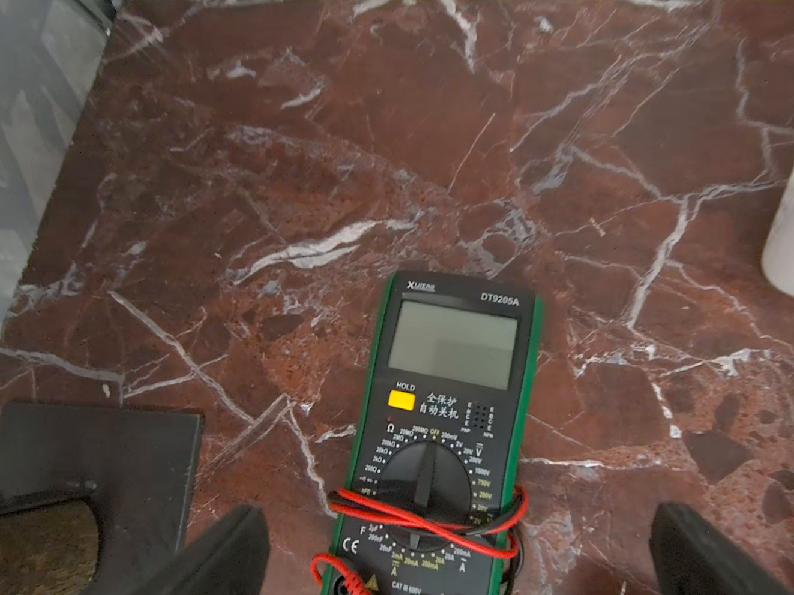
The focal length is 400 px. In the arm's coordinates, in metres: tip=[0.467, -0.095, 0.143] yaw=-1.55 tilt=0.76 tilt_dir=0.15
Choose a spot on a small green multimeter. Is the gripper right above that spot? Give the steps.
Small green multimeter: pixel (440, 431)
Spot straight below the gripper: (483, 472)
Gap right in the image ≈ -0.021 m
Gap up in the image ≈ 0.016 m
Image right, in the arm's axes = (cos(yaw), sin(yaw)) = (cos(-1.55), sin(-1.55)) = (0.021, -1.000)
Image up, in the arm's axes = (-sin(yaw), cos(yaw)) = (1.000, 0.021)
Move = gap right × image right + gap up × image up = -0.021 × (0.021, -1.000) + 0.016 × (1.000, 0.021) = (0.016, 0.021) m
Target = tip + move = (0.467, -0.095) + (0.016, 0.021) = (0.483, -0.074) m
Distance to move = √(0.016² + 0.021²) = 0.026 m
Lined up (within 0.02 m)? 0.026 ≥ 0.02, so no
